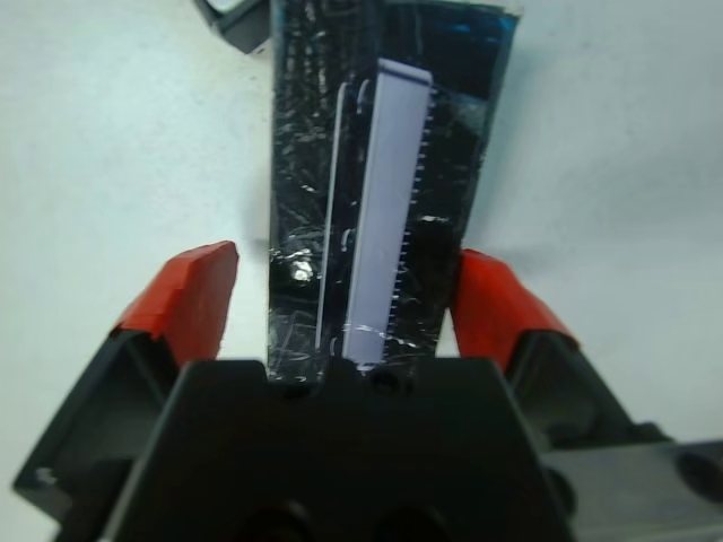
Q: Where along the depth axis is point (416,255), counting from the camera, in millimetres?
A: It's 96 millimetres away.
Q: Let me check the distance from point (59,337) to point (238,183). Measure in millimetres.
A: Looks like 119 millimetres.
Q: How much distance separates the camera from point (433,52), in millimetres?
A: Close to 76 millimetres.
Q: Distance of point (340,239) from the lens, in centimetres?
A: Estimated at 9.6 centimetres.
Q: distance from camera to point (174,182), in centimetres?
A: Its depth is about 12.3 centimetres.
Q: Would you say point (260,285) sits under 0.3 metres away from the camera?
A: Yes
